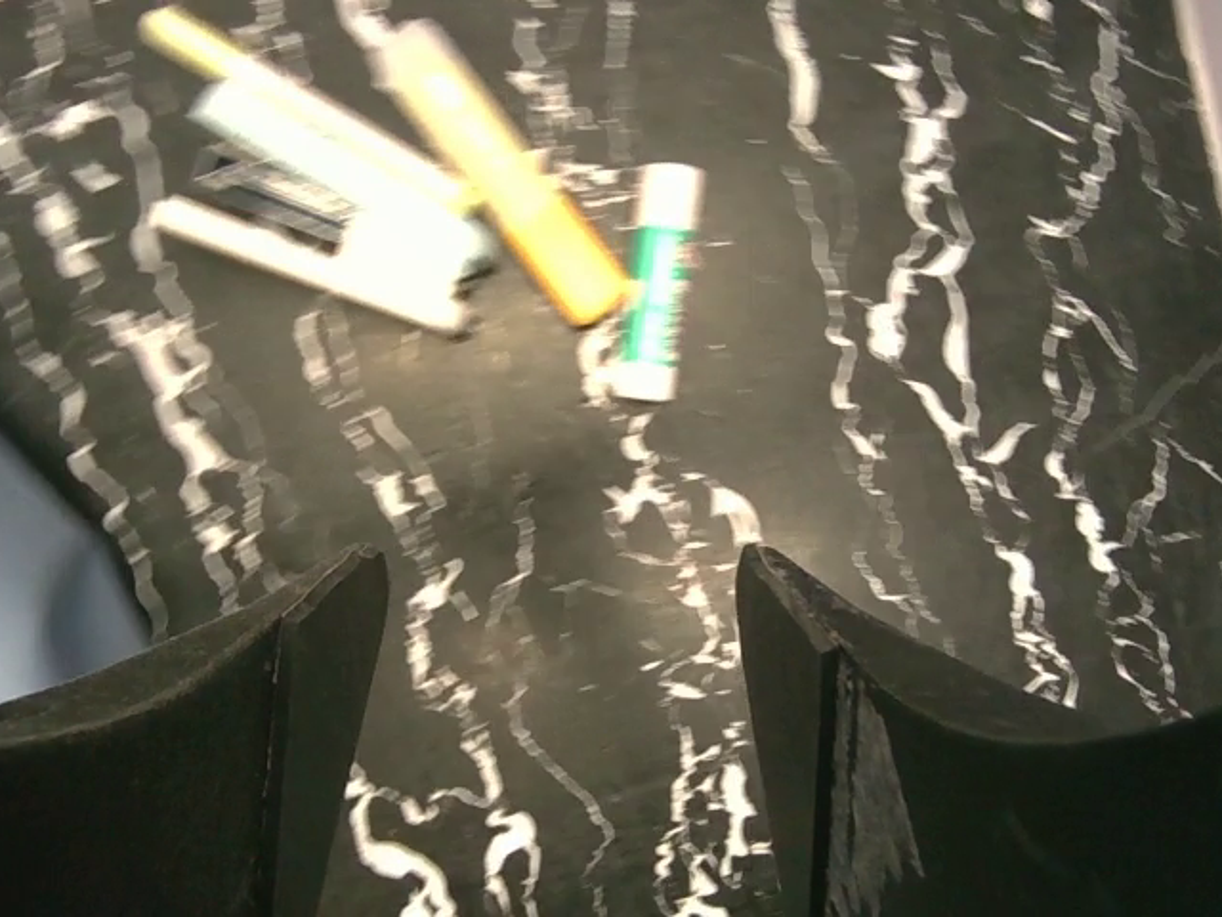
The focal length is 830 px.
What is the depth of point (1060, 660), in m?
0.33
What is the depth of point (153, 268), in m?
0.29
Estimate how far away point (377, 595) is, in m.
0.14
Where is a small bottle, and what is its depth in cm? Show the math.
Position in the image: (669, 182)
Endpoints: (640, 400), (671, 165)
Span in the image = √((671 − 640)² + (400 − 165)²) = 237 px
True span ≈ 8.2 cm
Distance from the camera = focal length × true span / span in the image = 830 × 8.2 / 237 = 28.7 cm
